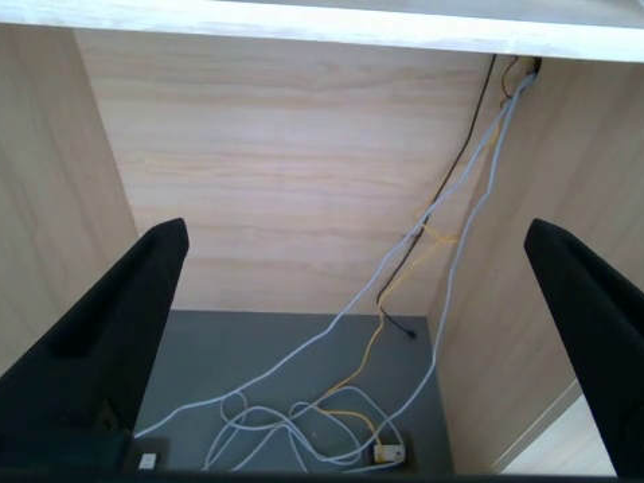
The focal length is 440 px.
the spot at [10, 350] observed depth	672 mm
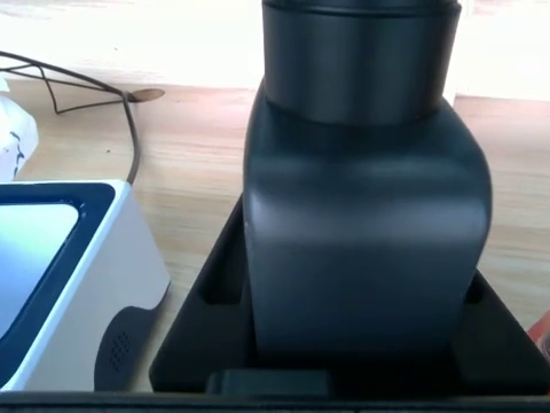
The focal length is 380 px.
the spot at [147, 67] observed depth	535 mm
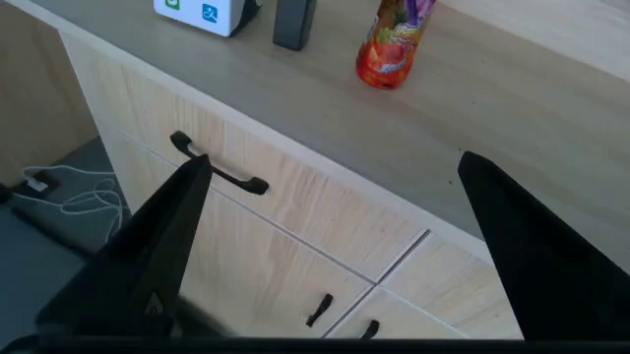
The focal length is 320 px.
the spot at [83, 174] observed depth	1367 mm
